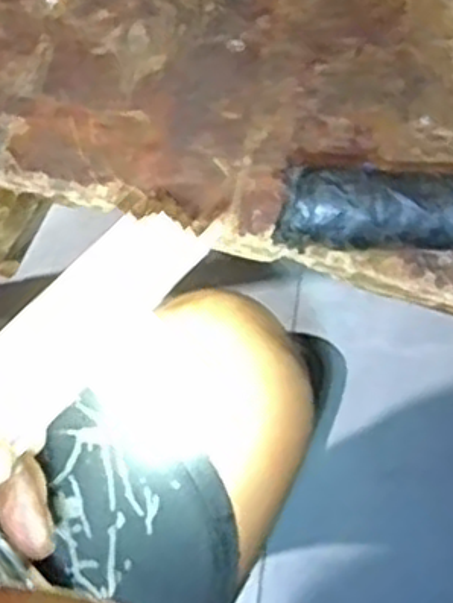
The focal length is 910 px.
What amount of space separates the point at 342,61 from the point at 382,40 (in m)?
0.024

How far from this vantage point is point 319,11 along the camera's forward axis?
43.2cm

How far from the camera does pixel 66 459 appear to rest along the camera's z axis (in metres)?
0.450

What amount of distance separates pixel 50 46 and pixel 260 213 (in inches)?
5.12

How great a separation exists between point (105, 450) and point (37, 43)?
0.195m

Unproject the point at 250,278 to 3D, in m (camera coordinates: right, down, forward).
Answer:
(0.026, -0.027, 1.030)

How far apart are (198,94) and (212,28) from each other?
0.039 meters

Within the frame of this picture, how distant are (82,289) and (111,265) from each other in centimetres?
1.4

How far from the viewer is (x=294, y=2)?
43.2cm

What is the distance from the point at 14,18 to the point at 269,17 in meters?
0.123

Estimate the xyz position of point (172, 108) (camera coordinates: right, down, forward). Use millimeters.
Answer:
(-25, -89, 411)

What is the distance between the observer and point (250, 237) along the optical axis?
1.283 ft

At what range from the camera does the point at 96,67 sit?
41.5 centimetres

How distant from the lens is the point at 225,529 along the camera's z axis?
17.98 inches

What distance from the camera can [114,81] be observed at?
1.355 ft

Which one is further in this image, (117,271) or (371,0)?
(371,0)

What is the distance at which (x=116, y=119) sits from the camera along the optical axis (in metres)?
0.406

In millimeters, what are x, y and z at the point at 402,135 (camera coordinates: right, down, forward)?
(79, -74, 405)

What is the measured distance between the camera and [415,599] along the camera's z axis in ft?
3.083
